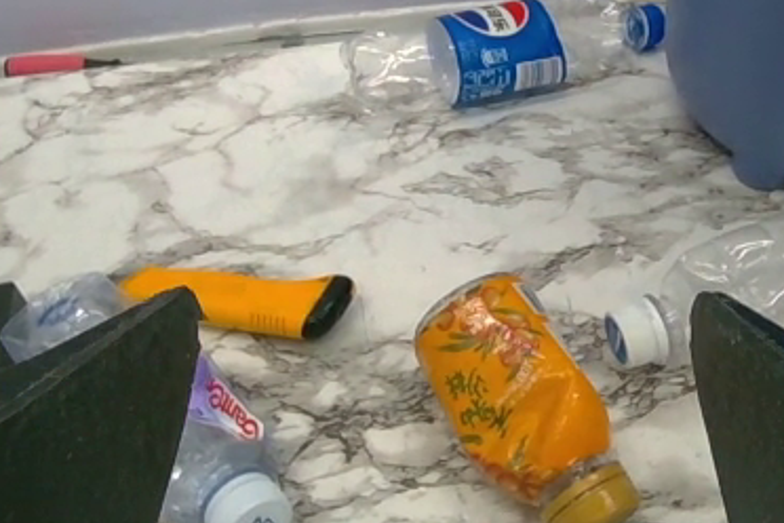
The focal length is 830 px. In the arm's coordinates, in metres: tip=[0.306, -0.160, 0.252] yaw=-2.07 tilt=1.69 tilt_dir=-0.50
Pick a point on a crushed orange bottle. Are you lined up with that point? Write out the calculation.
Crushed orange bottle: pixel (513, 397)
Spot straight below the gripper: below the image
Offset right in the image ≈ 0.020 m
Offset up in the image ≈ 0.103 m
Image right, in the arm's axes = (cos(yaw), sin(yaw)) = (cos(-2.07), sin(-2.07)) = (-0.479, -0.878)
Image up, in the arm's axes = (-sin(yaw), cos(yaw)) = (0.878, -0.479)
Move = offset right * image right + offset up * image up = 0.020 * (-0.479, -0.878) + 0.103 * (0.878, -0.479) = (0.081, -0.067) m
New position = tip + move = (0.306, -0.160) + (0.081, -0.067) = (0.387, -0.227) m
Length of the move = sqrt(0.081^2 + (-0.067)^2) = 0.105 m
Lined up (within 0.02 m)? 0.105 >= 0.02, so no
